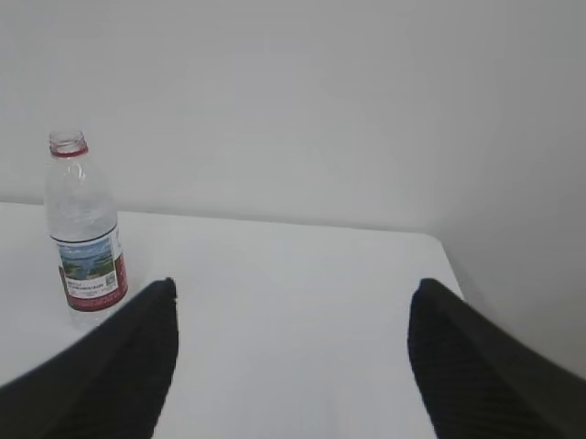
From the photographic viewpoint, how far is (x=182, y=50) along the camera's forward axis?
593 millimetres

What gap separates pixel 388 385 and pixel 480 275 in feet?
1.244

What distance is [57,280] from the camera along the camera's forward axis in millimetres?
568

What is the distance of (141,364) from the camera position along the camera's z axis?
0.301ft

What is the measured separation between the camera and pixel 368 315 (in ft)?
1.806

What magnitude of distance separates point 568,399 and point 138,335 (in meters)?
0.076

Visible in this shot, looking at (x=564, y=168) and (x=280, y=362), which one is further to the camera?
(x=564, y=168)

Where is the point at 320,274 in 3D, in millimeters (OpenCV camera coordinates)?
(34, 98, 614)

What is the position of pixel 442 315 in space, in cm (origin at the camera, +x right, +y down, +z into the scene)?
(3.2, 2.4, 9.7)

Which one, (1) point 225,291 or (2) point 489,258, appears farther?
(2) point 489,258

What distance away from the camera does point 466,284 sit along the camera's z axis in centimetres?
78.2

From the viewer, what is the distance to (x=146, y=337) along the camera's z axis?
0.094 metres

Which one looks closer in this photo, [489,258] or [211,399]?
[211,399]

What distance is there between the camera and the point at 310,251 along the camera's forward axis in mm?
658

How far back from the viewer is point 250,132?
0.652 m

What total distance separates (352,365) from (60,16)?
555 millimetres

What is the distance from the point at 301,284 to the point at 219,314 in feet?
0.382
